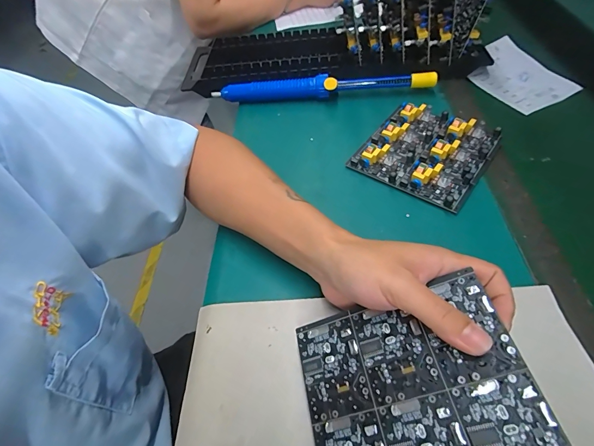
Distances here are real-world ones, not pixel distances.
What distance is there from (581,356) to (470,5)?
1.442ft

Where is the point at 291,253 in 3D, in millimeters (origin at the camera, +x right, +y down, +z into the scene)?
(-5, 27, 294)

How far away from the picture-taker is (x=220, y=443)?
0.815ft

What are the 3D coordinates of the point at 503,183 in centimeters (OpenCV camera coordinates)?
(22.6, -4.3, 36.9)

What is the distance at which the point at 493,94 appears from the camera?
1.601 ft

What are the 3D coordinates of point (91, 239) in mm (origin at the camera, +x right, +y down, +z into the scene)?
(-174, 14, 285)

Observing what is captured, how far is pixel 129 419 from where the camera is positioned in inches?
12.66

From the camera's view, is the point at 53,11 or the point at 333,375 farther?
the point at 53,11

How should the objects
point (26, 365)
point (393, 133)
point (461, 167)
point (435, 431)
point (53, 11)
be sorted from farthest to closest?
point (53, 11) → point (393, 133) → point (461, 167) → point (26, 365) → point (435, 431)

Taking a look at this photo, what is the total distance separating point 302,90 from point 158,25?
0.445 meters

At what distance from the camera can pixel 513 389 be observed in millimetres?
194

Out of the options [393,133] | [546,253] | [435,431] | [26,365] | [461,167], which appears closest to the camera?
[435,431]

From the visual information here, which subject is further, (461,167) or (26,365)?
(461,167)

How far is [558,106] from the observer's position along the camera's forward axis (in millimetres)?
455

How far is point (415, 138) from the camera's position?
41.6 centimetres

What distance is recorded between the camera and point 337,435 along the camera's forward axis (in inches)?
8.82

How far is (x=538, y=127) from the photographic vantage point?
0.429 m

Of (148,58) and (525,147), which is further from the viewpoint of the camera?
(148,58)

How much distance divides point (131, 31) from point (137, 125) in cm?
56.7

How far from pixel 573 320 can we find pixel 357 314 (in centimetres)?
18.0

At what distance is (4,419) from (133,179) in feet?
0.629

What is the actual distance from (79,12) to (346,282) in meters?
0.830

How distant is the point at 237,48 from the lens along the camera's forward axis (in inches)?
22.16
